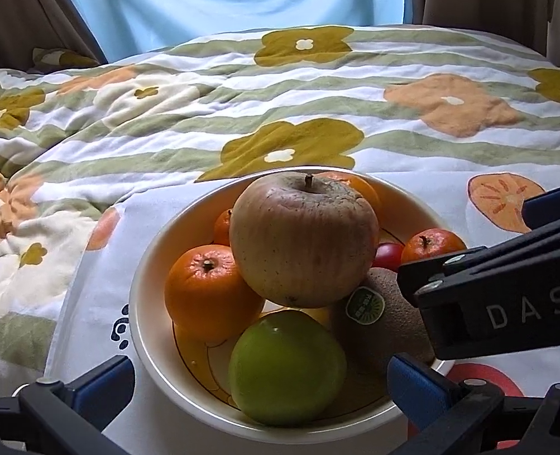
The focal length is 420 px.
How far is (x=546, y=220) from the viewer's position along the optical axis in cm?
17.6

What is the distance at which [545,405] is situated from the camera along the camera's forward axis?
7.6 centimetres

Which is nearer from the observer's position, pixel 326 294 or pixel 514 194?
pixel 326 294

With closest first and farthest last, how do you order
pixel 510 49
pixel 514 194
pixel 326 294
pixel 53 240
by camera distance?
1. pixel 326 294
2. pixel 514 194
3. pixel 53 240
4. pixel 510 49

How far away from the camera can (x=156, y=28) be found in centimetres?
140.2

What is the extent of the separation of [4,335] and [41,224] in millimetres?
242

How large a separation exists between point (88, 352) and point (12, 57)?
1612mm

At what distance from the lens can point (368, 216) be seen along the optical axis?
0.193 metres

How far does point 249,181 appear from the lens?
29.6 centimetres

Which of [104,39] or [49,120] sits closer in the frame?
[49,120]

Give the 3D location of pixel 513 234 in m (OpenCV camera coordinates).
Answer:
(0.177, 0.002, 0.281)

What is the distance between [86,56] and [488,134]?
1.411 metres

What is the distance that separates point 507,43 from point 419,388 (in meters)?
1.352

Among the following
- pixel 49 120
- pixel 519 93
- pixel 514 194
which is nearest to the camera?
pixel 514 194

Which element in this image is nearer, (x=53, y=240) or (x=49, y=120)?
(x=53, y=240)

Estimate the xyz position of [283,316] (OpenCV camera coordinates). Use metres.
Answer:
(0.002, 0.041, 0.190)

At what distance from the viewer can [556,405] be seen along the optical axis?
0.075 meters

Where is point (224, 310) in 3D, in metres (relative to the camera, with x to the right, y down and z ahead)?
(-0.029, 0.043, 0.212)

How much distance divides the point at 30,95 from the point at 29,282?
0.736m

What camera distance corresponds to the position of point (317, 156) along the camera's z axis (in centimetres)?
67.6

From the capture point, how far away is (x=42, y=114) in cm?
92.3

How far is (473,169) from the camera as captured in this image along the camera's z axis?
0.634 m

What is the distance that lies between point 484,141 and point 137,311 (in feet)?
2.275
